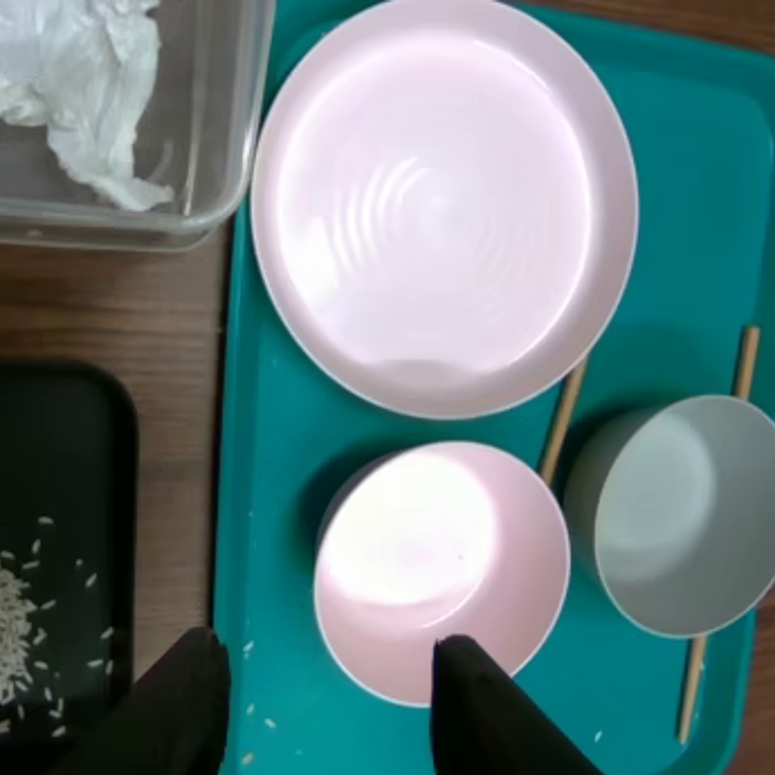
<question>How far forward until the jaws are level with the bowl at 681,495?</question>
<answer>26.6 cm</answer>
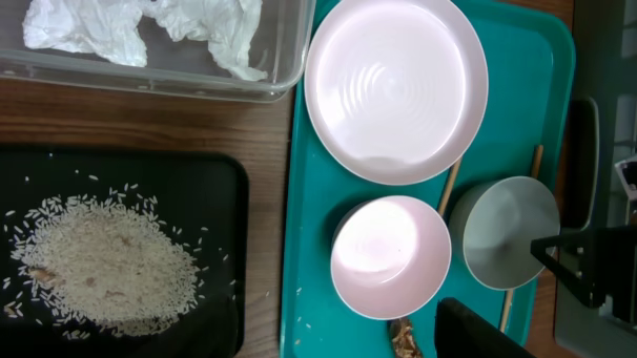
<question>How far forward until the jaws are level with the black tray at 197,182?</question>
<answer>20.8 cm</answer>
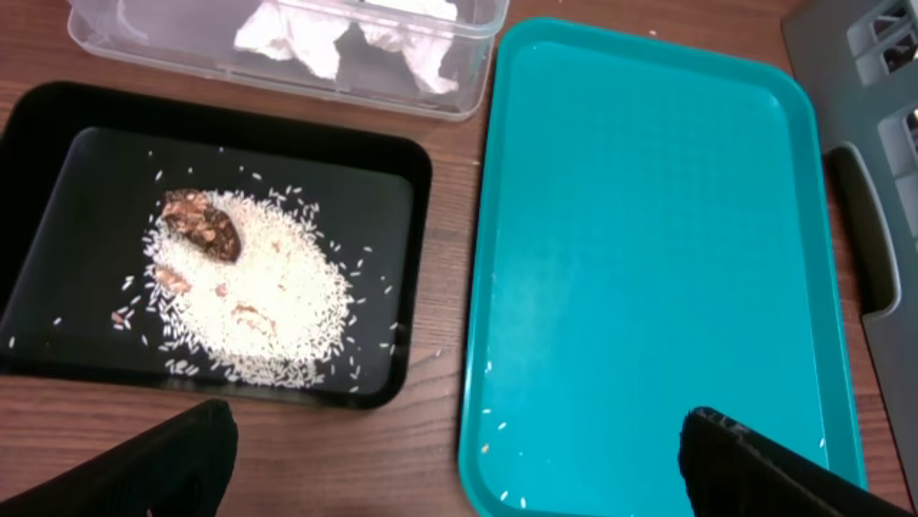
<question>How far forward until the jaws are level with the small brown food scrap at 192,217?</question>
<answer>21.4 cm</answer>
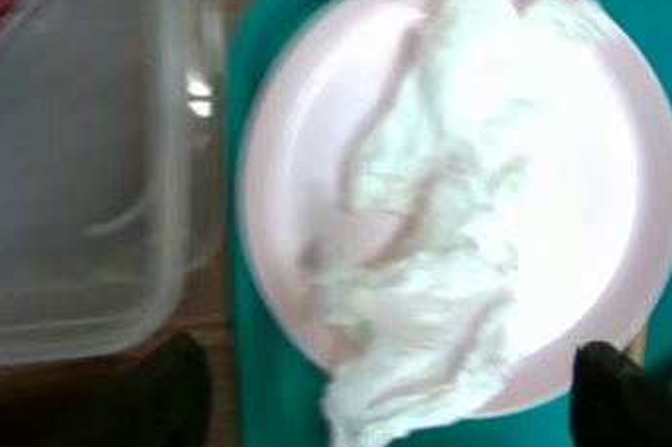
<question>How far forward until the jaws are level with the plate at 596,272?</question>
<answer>16.0 cm</answer>
